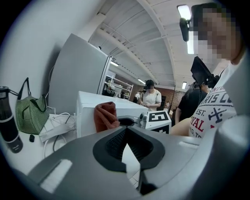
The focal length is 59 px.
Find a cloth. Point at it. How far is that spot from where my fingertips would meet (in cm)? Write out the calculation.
Where the fingertips would meet: at (129, 126), depth ≈ 11.0 cm
Cloth: at (105, 116), depth ≈ 15.1 cm
Forward = object depth − fingertip depth = 15.1 − 11.0 = 4.1 cm
Right of the fingertips ≈ -6.2 cm
Down from the fingertips ≈ -0.6 cm
Straight-line distance = √(forward² + right² + down²) = √(4.1² + (-6.2)² + (-0.6)²) = 7.5 cm
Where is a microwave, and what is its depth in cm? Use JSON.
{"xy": [86, 119], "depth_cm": 15.1}
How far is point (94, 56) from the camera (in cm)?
51.7
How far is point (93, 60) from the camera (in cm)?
52.3
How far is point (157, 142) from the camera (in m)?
0.053
